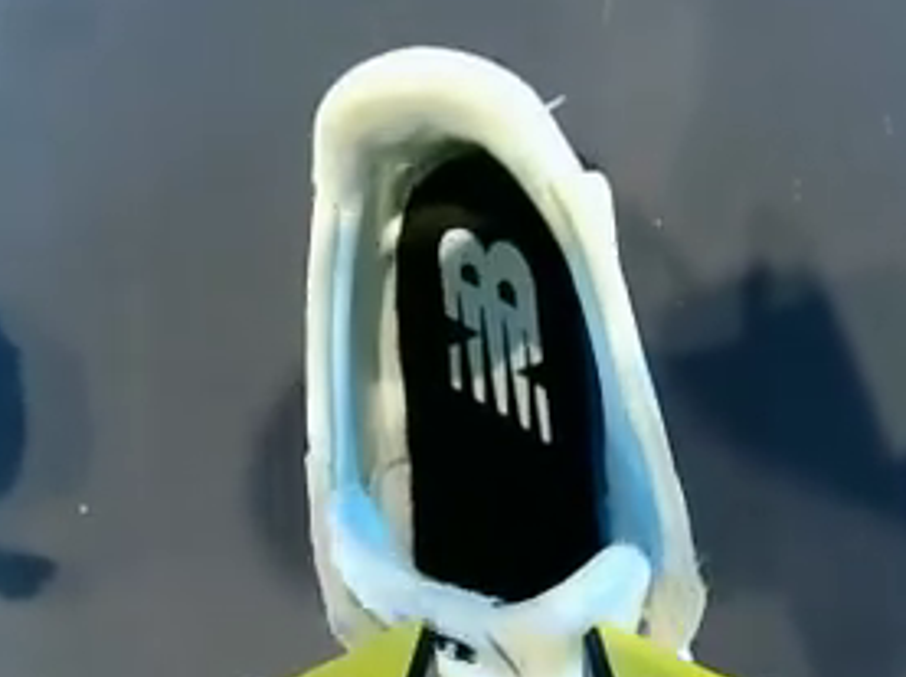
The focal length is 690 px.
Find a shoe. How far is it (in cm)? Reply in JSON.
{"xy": [495, 485], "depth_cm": 19.7}
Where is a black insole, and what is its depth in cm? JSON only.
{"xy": [502, 394], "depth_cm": 19.3}
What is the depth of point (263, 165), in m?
0.237
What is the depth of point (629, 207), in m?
0.235
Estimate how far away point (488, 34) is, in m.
0.235
